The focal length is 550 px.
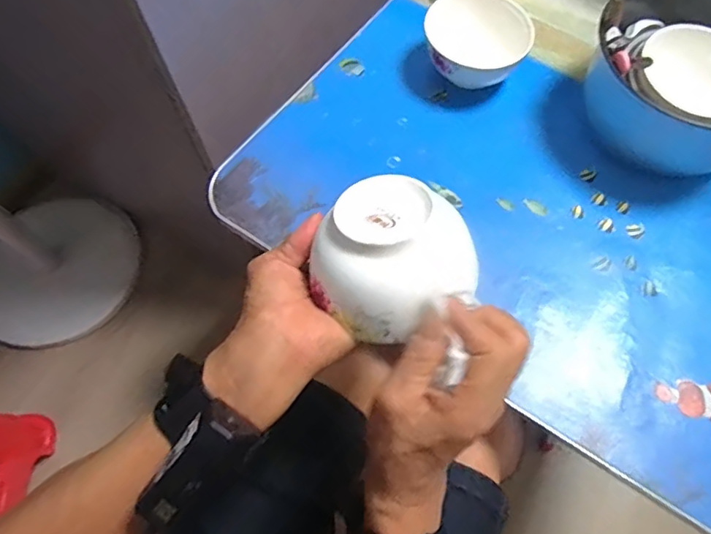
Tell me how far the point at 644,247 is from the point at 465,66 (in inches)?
10.35

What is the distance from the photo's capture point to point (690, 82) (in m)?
0.52

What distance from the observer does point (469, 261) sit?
1.215 feet

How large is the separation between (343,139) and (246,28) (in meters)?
0.32

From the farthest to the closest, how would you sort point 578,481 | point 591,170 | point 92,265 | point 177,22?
point 92,265
point 578,481
point 177,22
point 591,170

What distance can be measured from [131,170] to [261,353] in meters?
0.77

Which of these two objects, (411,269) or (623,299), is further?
(623,299)

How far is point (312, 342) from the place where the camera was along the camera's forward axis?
1.137ft

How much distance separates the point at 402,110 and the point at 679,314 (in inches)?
13.99

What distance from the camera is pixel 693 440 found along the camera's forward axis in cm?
45.6

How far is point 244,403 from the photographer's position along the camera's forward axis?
34.1 centimetres

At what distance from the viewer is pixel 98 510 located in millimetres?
343

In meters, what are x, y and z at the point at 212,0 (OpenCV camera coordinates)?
(-0.189, -0.356, 0.730)

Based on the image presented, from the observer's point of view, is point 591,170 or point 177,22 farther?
point 177,22

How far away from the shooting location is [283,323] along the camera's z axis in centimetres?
34.7

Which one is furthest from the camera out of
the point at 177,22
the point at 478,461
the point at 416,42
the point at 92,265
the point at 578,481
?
the point at 92,265

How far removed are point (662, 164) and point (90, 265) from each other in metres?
0.93

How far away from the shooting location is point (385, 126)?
60.3cm

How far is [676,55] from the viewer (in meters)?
0.52

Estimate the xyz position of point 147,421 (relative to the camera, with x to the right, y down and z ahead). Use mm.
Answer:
(-126, 94, 358)

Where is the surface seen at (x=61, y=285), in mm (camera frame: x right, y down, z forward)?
(-512, 30, 1017)

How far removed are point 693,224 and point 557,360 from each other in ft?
0.71

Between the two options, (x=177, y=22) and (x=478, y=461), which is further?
(x=177, y=22)
